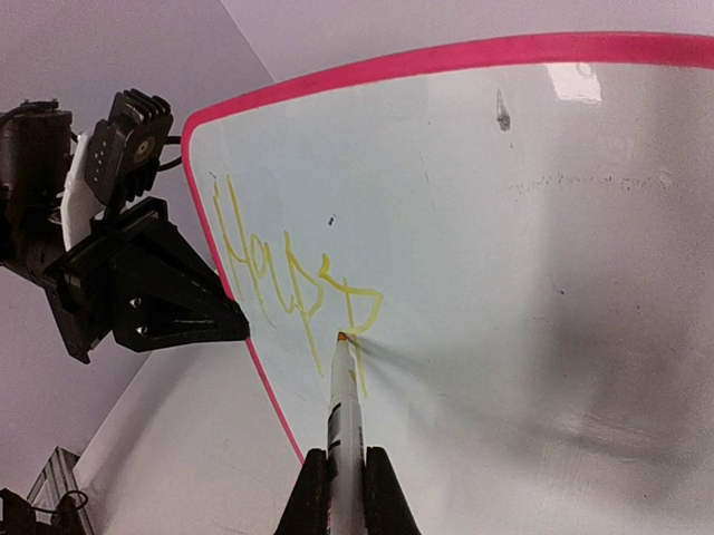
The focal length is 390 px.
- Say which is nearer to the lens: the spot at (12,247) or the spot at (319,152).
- the spot at (319,152)
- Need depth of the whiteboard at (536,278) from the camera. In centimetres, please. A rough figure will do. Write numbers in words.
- eight centimetres
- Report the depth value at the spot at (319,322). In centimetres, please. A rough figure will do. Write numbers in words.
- fifteen centimetres
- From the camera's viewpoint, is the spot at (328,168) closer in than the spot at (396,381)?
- yes
